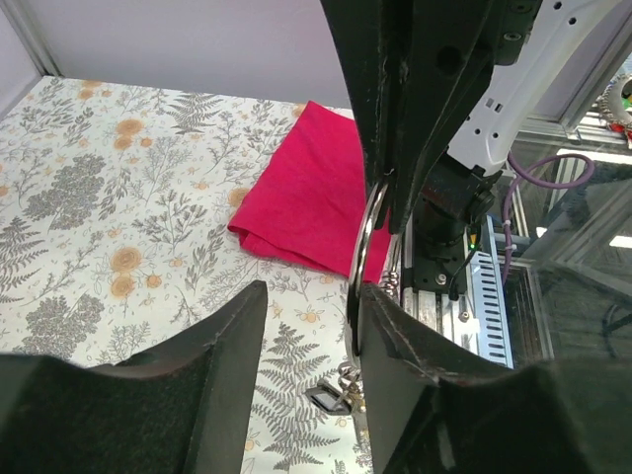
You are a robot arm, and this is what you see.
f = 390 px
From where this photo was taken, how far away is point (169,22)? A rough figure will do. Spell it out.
Sixty-eight centimetres.
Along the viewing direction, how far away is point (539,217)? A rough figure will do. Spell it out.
Sixty-eight centimetres.
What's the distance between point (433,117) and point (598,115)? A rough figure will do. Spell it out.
Eighty-two centimetres.
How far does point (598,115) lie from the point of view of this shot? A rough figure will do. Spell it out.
Seventy-three centimetres.
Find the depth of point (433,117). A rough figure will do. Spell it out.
Twelve centimetres.
